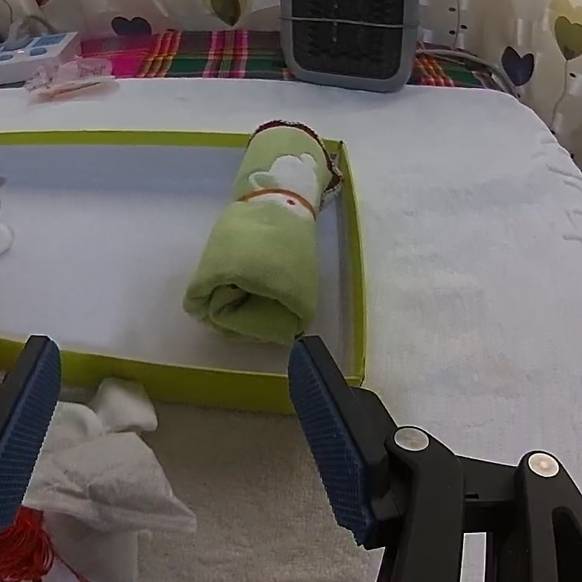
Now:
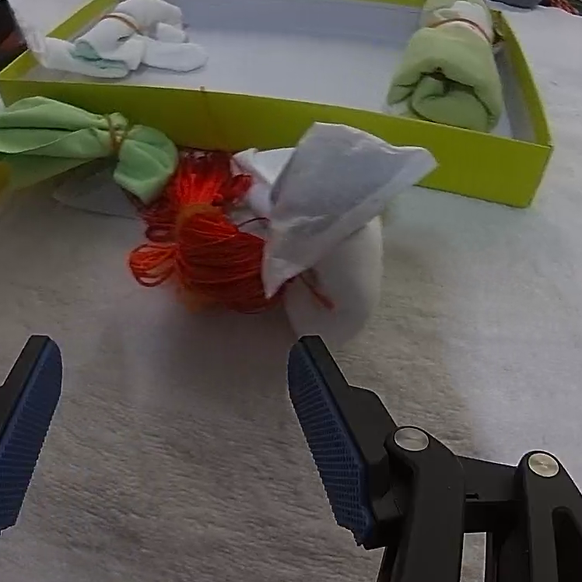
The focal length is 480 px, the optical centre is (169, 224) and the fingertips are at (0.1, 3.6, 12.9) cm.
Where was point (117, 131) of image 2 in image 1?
out of view
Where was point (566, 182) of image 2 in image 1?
[405, 367]
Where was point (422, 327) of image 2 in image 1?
[204, 575]
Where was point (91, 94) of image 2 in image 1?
out of view
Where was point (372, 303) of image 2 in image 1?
out of view
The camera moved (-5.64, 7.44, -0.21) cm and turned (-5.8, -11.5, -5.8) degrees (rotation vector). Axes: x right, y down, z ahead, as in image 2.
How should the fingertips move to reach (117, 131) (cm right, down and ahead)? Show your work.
Same point in image 1: out of view, so can't triangulate
Depth ≈ 20.3 cm
Right of the camera = (x - centre x) · depth / focal length = (117 - 169) · 20.3 / 480 = -2.2 cm
Down from the camera = (y - centre y) · depth / focal length = (131 - 224) · 20.3 / 480 = -3.9 cm
From the fingertips = (right, down, depth) - fingertips = (-2.2, -3.9, 20.3) - (0.1, 3.6, 12.9) = (-2.3, -7.5, 7.4) cm
Between the fingers? no
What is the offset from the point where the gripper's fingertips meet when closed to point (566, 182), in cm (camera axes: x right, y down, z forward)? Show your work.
Same point in image 1: (405, 367)
Lens distortion: too large to triangulate
Depth ≈ 16.7 cm
Right of the camera ≈ 18.6 cm
Down from the camera ≈ -2.0 cm
From the fingertips = (right, down, depth) - fingertips = (18.6, -2.0, 16.7) - (0.1, 3.6, 12.9) = (18.5, -5.6, 3.8) cm
Between the fingers? no
